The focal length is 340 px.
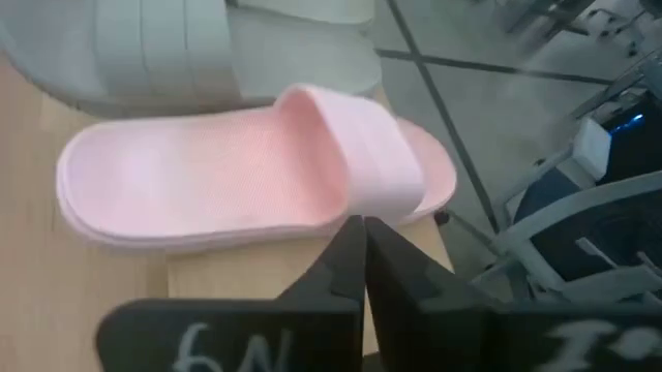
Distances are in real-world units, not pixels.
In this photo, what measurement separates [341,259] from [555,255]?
1195 millimetres

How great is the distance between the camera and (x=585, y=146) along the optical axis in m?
0.97

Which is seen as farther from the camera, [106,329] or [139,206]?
[139,206]

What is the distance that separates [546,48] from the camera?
3049mm

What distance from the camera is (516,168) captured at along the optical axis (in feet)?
6.66

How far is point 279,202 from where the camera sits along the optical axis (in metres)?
0.19

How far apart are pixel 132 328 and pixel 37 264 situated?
34.7 cm

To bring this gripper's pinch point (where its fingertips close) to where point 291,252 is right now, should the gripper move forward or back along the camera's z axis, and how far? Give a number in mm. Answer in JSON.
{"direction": "forward", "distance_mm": 107}

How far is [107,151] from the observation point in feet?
0.56

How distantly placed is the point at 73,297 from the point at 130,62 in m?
0.22

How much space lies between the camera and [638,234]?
0.89 metres

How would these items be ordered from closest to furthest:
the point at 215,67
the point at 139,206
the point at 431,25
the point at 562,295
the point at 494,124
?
the point at 139,206
the point at 215,67
the point at 562,295
the point at 494,124
the point at 431,25

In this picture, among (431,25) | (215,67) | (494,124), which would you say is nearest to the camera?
(215,67)

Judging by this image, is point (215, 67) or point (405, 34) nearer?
point (215, 67)

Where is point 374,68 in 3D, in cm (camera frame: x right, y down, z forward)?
(3.8, -10.0, 28.8)

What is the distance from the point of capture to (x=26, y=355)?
0.26m

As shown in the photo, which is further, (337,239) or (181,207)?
(181,207)

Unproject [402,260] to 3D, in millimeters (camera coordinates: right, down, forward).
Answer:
(16, 17, 76)

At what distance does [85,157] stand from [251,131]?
0.09m

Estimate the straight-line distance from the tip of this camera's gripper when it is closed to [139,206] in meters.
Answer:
0.12

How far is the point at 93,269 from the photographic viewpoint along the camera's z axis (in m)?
0.30

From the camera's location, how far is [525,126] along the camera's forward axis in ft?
7.58

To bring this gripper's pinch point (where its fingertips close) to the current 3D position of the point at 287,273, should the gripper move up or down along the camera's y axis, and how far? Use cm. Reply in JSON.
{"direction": "down", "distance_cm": 3.7}

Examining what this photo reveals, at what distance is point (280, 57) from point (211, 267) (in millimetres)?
161

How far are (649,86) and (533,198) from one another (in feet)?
6.13

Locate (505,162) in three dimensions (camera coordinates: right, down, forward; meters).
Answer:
(1.059, -0.133, 2.022)

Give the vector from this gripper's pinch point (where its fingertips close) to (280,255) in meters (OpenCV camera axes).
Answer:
(-0.042, 0.027, 0.104)
